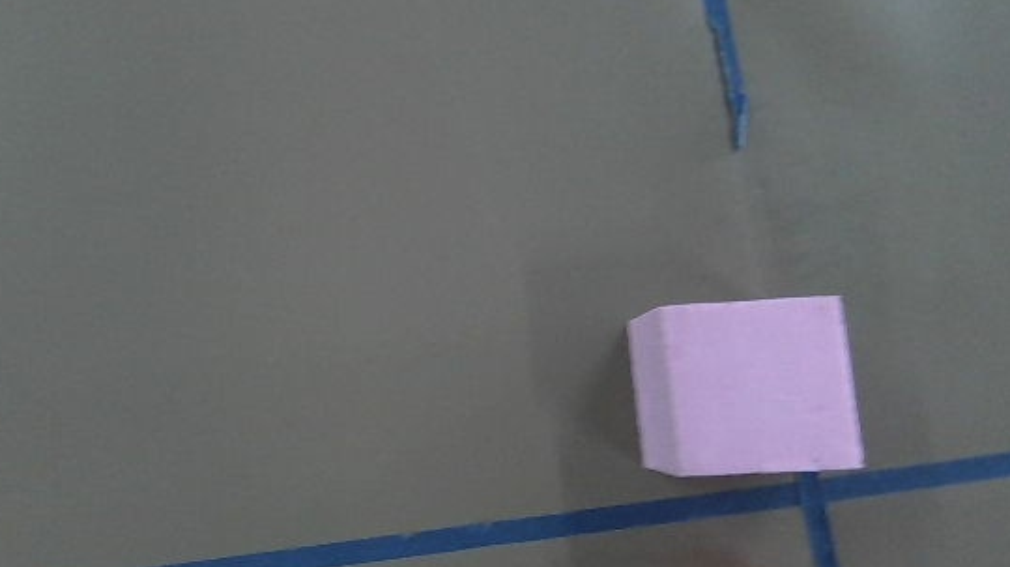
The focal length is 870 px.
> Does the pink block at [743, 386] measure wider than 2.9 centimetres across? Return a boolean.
True
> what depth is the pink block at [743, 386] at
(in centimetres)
29.5
